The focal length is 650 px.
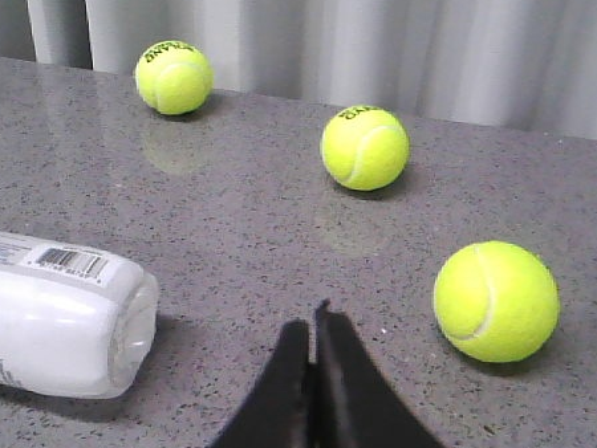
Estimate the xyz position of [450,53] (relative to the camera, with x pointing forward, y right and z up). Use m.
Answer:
(0.624, 0.147, 0.165)

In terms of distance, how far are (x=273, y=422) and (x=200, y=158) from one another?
18.86 inches

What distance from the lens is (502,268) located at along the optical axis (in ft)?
1.151

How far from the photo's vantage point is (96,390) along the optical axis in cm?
31.4

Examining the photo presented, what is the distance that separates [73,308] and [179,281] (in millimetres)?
119

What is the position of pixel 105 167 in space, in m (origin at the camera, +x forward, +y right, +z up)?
(0.528, -0.156, 0.046)

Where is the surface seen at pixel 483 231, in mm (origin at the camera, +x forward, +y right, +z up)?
(483, 137, -5)

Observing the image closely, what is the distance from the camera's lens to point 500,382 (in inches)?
14.44

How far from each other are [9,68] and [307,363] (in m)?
0.675

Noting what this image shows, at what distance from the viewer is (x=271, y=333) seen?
0.387 m

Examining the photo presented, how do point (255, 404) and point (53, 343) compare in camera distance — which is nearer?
point (255, 404)

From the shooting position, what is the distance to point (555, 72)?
2.046 ft

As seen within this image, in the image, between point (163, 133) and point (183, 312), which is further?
point (163, 133)

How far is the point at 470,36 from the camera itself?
1.984ft

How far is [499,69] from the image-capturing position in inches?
23.78

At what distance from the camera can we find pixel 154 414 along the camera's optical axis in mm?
339

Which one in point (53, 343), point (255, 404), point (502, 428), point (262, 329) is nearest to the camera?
point (255, 404)

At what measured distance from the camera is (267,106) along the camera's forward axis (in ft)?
2.081

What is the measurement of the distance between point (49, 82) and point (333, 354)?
0.627 meters

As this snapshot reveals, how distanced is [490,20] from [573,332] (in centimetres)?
30.9

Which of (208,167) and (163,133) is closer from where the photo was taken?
(208,167)

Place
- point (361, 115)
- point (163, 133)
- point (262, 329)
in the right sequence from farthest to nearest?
point (163, 133), point (361, 115), point (262, 329)

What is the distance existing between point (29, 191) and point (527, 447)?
38.0 cm
